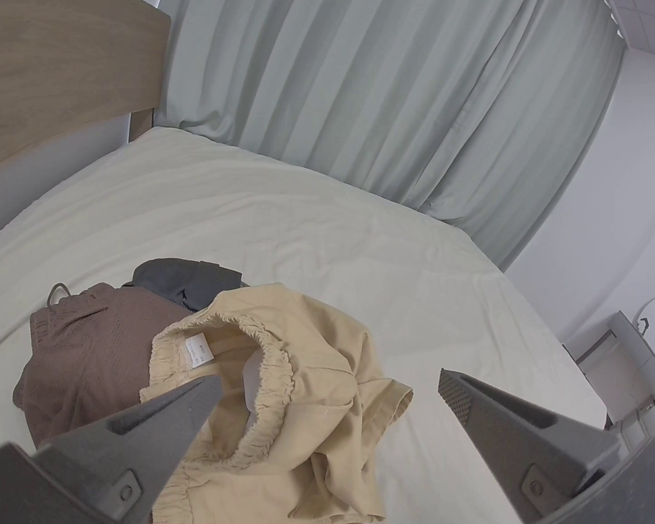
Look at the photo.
If I'm looking through this camera, how far away is the surface at column 454, row 291?
A) 33.6 centimetres B) 16.2 centimetres C) 69.7 centimetres
Answer: C)
If I'm looking through this camera, how far away is the surface at column 201, row 172?
A) 110.6 centimetres B) 199.7 centimetres C) 33.9 centimetres D) 61.2 centimetres
Answer: D)
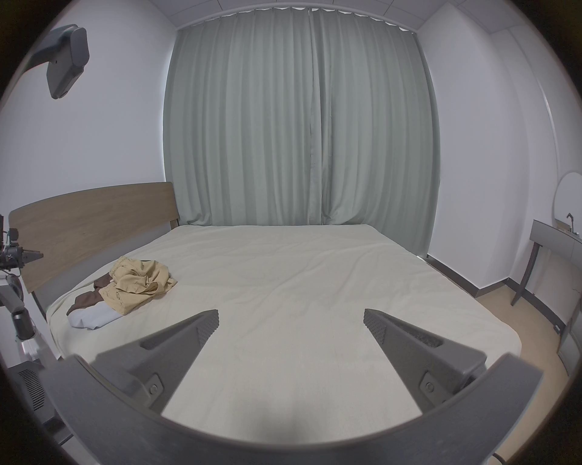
If I'm looking through this camera, how far away is the surface at column 292, row 202?
A) 146.1 centimetres B) 14.7 centimetres C) 67.9 centimetres D) 31.6 centimetres
Answer: A)
If I'm looking through this camera, how far away is the surface at column 392, row 190?
A) 199.0 centimetres B) 89.7 centimetres C) 60.3 centimetres D) 133.6 centimetres
Answer: D)
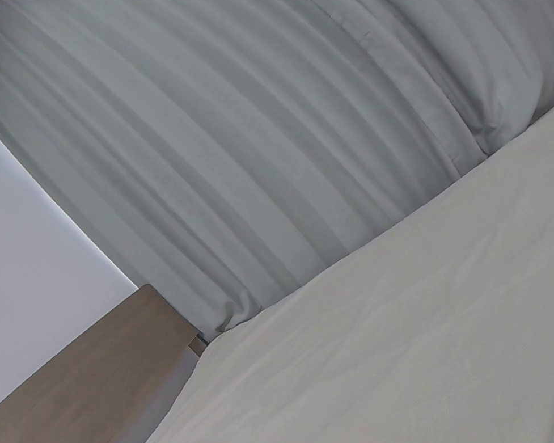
If I'm looking through this camera, how far away is the surface at column 9, row 273?
A) 186.5 centimetres B) 358.9 centimetres C) 96.9 centimetres D) 690.6 centimetres
Answer: C)
If I'm looking through this camera, how far away is the surface at column 0, row 182?
A) 212.2 centimetres B) 69.8 centimetres C) 369.8 centimetres D) 121.7 centimetres
Answer: D)
